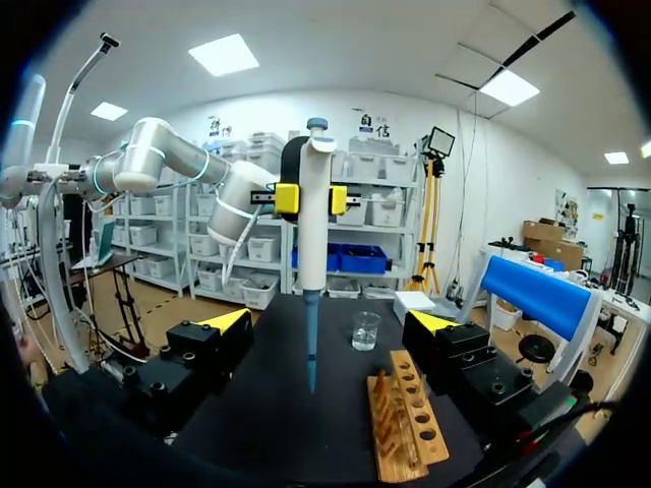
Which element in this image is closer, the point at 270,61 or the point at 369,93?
the point at 270,61

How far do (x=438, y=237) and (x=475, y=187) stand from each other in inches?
34.65

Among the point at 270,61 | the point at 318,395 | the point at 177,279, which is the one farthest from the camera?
the point at 177,279

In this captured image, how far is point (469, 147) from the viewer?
7.284 ft

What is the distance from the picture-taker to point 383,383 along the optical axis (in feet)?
0.922

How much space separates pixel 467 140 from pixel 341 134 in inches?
66.85

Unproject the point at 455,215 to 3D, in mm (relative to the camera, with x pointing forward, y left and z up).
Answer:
(2325, -1547, 282)

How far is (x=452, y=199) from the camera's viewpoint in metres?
2.309

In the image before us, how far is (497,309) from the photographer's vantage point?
1.670 m

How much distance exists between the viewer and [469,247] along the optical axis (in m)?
2.375

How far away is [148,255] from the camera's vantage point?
2299 millimetres

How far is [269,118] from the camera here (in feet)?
7.569

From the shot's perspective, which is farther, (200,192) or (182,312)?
(200,192)

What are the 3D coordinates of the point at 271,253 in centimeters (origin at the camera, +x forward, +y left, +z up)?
(199.2, 56.2, -15.1)

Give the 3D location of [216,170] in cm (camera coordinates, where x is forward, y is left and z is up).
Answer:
(60.7, 37.3, 22.1)

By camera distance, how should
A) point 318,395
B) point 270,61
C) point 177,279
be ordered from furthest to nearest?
1. point 177,279
2. point 270,61
3. point 318,395

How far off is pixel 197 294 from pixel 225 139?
1957 millimetres

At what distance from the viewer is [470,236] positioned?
2359mm

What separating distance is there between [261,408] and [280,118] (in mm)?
2737

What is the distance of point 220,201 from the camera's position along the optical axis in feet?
1.240

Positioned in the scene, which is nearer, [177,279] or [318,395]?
[318,395]

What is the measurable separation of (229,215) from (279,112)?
248.8 cm

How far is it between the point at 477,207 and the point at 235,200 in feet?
9.472
